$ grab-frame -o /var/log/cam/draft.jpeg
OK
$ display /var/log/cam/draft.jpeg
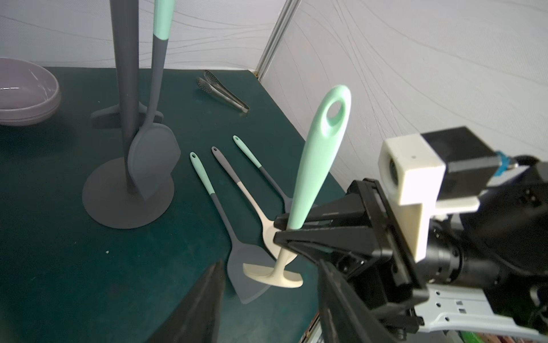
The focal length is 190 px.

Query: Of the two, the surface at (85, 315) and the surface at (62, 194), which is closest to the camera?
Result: surface at (85, 315)
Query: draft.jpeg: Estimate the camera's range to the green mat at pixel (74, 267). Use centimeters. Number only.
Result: 27.3
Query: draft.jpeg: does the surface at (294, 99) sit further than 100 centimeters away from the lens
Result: no
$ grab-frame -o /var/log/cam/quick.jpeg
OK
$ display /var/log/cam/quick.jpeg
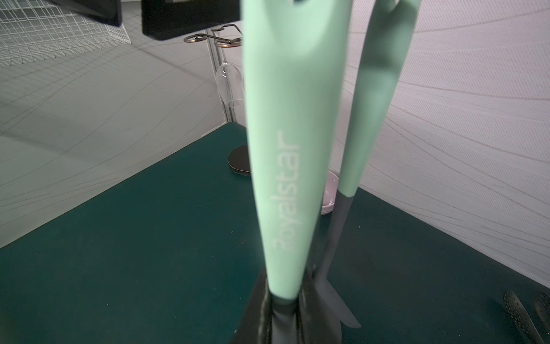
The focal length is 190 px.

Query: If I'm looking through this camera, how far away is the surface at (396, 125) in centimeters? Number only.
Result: 42.4
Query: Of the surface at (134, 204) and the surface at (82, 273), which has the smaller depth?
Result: surface at (82, 273)
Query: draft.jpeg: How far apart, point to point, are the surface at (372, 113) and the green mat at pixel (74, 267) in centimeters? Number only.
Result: 72.1
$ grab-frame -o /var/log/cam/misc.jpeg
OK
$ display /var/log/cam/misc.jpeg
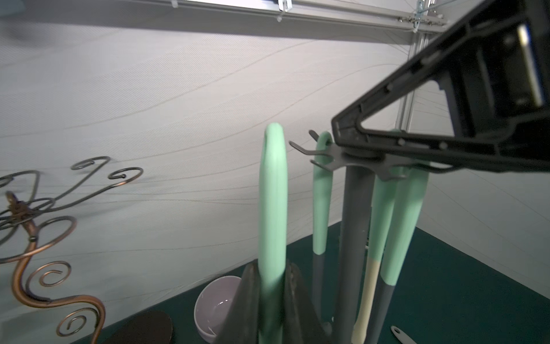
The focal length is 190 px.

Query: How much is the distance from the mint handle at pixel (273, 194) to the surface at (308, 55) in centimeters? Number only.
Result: 45.8
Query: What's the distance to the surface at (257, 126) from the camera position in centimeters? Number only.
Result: 44.7
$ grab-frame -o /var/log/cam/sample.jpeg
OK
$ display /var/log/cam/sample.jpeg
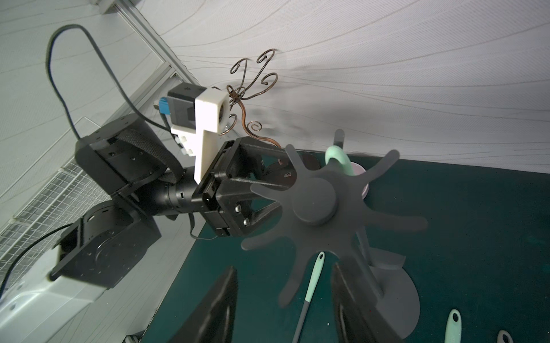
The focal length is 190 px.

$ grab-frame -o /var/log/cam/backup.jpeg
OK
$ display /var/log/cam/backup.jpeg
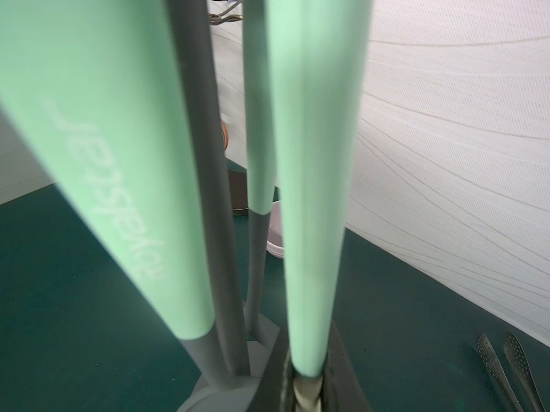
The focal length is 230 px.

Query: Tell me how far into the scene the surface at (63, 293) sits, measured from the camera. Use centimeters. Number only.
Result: 40.2
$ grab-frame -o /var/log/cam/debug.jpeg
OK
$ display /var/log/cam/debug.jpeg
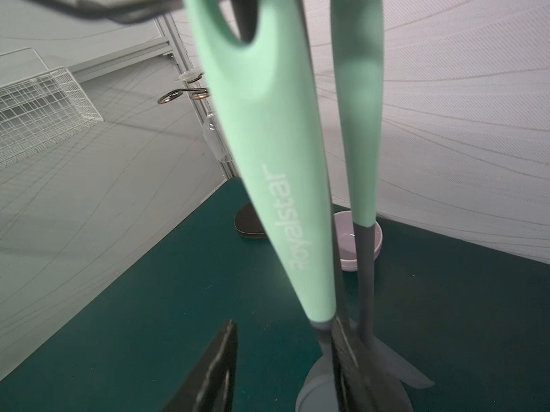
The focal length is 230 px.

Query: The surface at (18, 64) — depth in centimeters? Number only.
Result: 42.7
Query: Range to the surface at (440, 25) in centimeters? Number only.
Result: 30.1
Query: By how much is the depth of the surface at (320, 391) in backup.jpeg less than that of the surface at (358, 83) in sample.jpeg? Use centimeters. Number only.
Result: 36.1
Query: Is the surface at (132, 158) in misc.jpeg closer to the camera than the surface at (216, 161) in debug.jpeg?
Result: yes
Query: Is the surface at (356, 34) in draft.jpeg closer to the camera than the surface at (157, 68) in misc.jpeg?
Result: no
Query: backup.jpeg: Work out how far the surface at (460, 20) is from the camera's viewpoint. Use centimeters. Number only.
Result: 26.0
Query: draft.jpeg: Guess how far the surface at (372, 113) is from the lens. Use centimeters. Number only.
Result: 58.1
